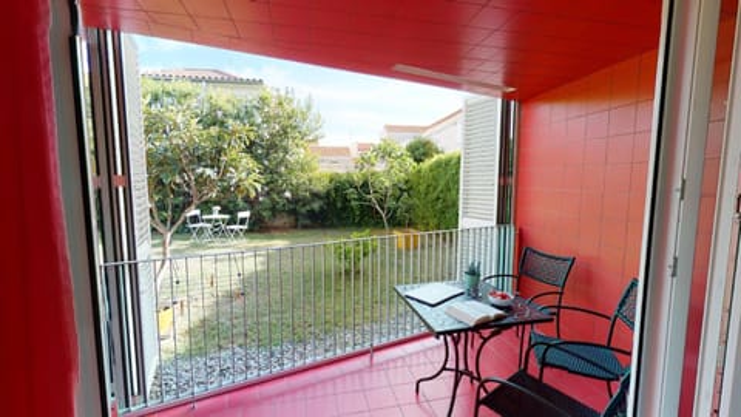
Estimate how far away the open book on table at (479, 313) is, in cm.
184.7
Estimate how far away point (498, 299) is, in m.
2.025
